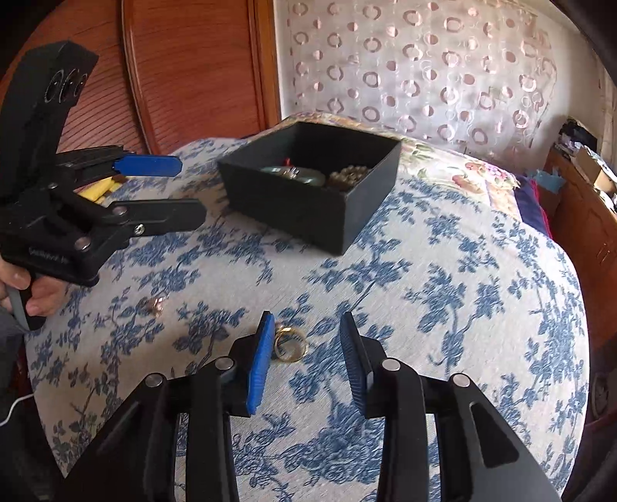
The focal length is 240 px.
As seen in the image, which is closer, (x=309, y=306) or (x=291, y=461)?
(x=291, y=461)

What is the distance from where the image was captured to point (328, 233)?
0.554 feet

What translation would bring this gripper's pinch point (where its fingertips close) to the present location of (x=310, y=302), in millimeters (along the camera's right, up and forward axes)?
(1, 8, 27)

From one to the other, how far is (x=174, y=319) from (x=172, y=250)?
75mm

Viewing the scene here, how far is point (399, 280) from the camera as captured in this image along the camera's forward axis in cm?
16.3

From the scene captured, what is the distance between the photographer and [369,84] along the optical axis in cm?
152.3

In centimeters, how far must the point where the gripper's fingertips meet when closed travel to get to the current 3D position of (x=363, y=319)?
3.8

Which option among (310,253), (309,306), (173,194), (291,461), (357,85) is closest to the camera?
(291,461)

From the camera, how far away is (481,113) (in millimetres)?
1190

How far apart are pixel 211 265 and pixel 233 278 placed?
0.084 feet

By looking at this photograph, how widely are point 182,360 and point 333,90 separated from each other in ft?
7.334

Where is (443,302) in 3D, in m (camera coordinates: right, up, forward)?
(0.097, -0.030, 0.148)

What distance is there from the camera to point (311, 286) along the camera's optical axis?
165mm

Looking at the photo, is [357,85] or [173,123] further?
[357,85]

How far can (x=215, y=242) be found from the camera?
20.0 centimetres

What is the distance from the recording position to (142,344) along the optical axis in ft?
0.444

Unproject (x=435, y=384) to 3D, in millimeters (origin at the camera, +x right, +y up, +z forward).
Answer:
(43, -42, 64)

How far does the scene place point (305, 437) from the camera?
0.100 meters

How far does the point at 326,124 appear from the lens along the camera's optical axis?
23.6 cm

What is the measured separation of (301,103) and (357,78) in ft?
2.039

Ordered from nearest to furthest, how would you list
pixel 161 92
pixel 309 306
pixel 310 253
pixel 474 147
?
pixel 309 306, pixel 310 253, pixel 161 92, pixel 474 147

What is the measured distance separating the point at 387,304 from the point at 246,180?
144mm

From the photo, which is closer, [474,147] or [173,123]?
[173,123]

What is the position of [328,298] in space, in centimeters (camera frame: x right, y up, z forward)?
(1.4, -2.5, 15.8)

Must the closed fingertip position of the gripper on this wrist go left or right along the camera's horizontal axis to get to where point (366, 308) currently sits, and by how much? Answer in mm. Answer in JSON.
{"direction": "right", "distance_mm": 38}

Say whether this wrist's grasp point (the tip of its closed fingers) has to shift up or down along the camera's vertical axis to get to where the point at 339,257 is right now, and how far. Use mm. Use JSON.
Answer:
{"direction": "up", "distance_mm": 38}

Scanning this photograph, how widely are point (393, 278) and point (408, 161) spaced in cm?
95.0
